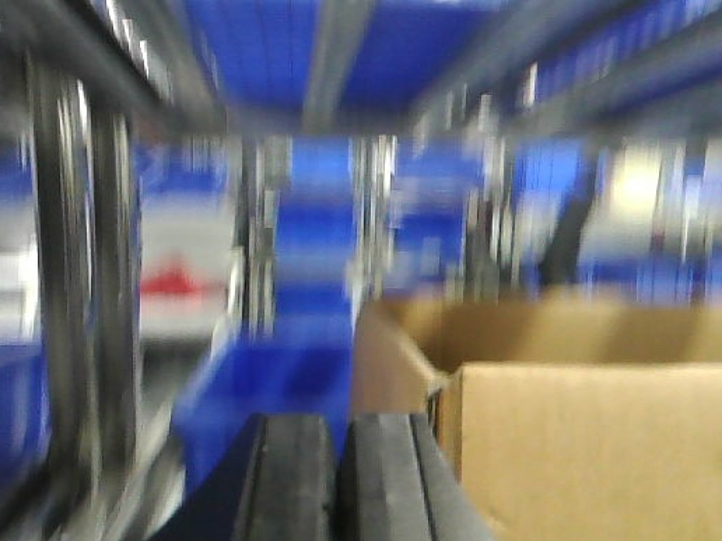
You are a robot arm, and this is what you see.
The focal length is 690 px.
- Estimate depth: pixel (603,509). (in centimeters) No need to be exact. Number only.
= 31
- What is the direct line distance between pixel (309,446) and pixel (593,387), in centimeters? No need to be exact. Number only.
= 22
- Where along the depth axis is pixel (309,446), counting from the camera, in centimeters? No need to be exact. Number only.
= 10
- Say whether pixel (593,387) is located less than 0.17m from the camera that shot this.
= No.
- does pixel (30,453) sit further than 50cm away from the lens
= Yes.
